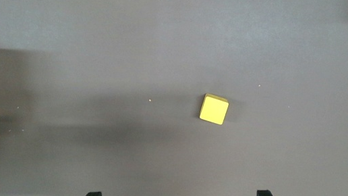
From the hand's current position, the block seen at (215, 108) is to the right.
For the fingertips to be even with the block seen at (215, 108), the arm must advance 38.8 cm.
